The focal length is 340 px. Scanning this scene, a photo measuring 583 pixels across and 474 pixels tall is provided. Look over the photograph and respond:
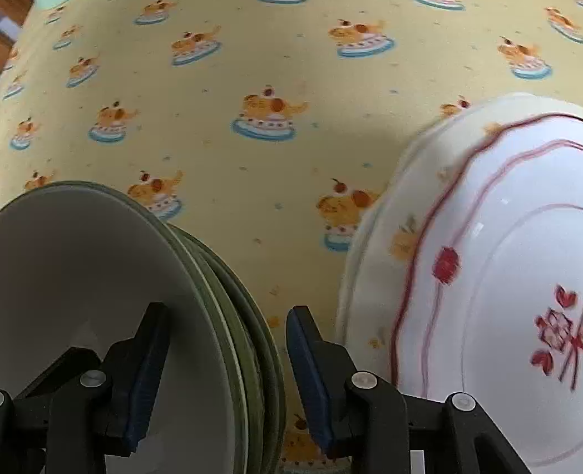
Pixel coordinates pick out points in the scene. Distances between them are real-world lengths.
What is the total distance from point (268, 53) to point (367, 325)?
174 mm

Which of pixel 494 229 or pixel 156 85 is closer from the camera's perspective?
pixel 494 229

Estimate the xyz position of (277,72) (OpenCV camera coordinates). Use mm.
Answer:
(-5, -100, 193)

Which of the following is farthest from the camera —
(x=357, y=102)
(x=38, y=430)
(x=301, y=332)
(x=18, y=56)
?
(x=18, y=56)

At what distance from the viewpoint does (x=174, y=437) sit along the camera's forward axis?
10.5cm

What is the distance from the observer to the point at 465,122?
0.407 ft

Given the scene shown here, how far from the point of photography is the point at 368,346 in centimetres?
11.2

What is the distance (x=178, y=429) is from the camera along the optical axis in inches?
4.13

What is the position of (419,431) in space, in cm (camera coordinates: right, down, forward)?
(3.4, 4.7, 7.1)

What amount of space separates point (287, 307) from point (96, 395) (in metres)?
0.107

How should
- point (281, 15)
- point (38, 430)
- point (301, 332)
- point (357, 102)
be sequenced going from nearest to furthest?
point (38, 430)
point (301, 332)
point (357, 102)
point (281, 15)

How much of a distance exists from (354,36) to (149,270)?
18.4cm

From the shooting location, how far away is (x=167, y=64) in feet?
0.697

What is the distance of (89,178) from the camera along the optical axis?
0.202m

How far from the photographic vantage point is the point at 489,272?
12.6cm

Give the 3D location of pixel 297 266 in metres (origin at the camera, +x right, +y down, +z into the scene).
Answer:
(0.003, 0.014, 0.166)

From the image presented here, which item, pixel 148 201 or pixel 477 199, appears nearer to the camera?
pixel 477 199

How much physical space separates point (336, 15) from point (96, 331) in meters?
0.232

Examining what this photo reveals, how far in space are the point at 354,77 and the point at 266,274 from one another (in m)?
0.122

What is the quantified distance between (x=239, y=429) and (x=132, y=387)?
1.11 inches

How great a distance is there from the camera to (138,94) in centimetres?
21.1

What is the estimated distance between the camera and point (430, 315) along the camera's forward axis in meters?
0.105

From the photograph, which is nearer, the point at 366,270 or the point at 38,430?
the point at 38,430
